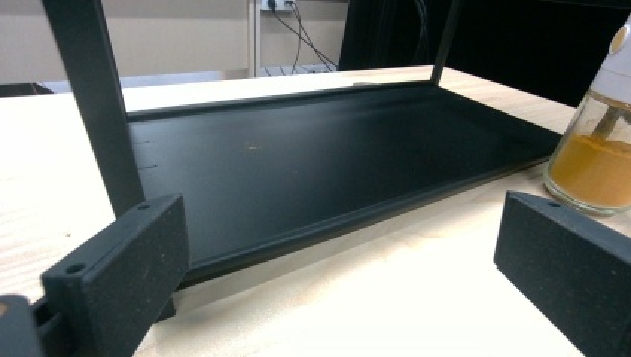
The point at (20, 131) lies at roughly 25.8 cm from the camera.
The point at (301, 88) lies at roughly 40.5 cm from the camera.
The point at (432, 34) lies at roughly 130.0 cm from the camera.
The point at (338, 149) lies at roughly 24.8 cm from the camera.
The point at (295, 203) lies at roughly 18.6 cm from the camera.
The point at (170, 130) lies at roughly 25.1 cm from the camera.
